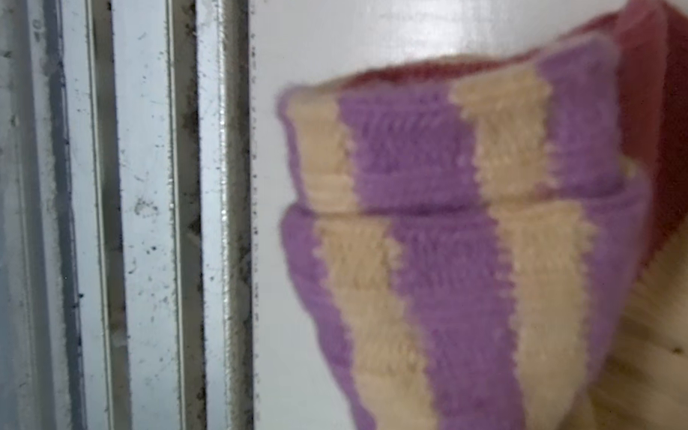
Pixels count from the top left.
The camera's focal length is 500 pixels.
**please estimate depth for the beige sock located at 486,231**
5.6 cm

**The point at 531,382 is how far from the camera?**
6.2 cm

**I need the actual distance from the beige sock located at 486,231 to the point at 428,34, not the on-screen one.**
6.8 cm

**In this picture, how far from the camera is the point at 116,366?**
18.3 cm

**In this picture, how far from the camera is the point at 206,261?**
15.4 cm

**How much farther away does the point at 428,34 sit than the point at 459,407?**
4.8 cm

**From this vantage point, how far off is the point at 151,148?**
15.7 cm

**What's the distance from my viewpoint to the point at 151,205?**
16.1 cm

